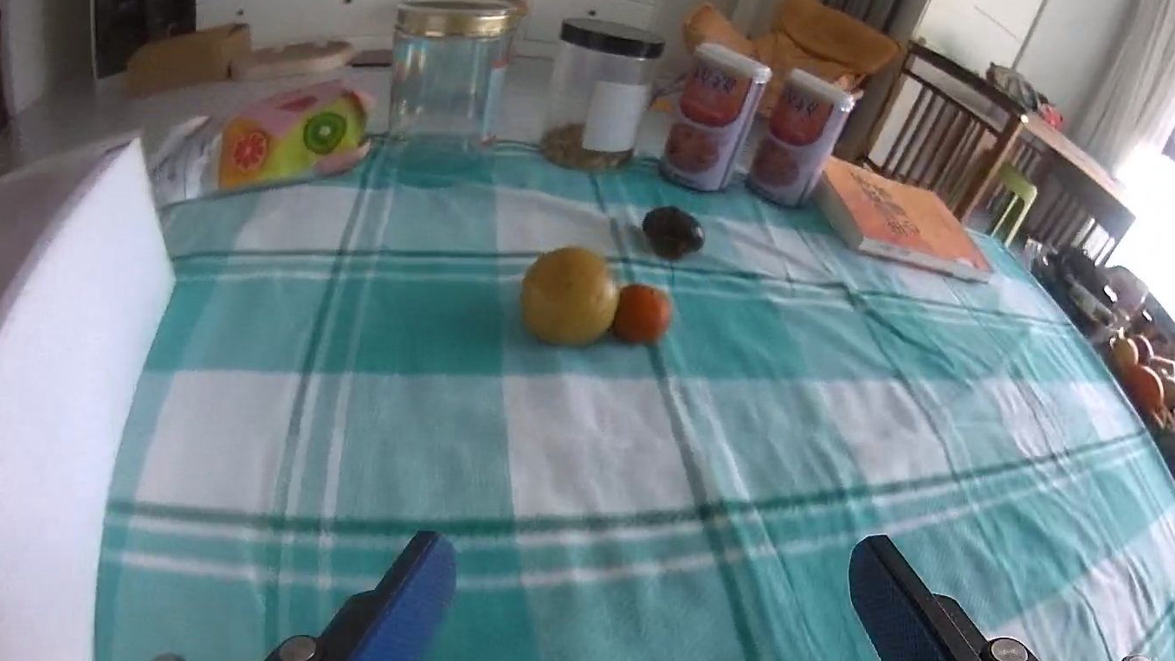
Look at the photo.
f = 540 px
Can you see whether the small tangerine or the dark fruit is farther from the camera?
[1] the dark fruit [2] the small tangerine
[1] the dark fruit
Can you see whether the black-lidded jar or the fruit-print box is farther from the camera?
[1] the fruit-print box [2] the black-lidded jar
[2] the black-lidded jar
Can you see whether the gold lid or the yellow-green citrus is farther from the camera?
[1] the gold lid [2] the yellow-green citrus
[1] the gold lid
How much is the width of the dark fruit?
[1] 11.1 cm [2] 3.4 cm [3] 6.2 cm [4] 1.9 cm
[2] 3.4 cm
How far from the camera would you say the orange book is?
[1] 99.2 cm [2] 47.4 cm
[2] 47.4 cm
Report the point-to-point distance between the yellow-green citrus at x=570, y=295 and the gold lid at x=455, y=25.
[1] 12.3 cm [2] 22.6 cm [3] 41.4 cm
[2] 22.6 cm
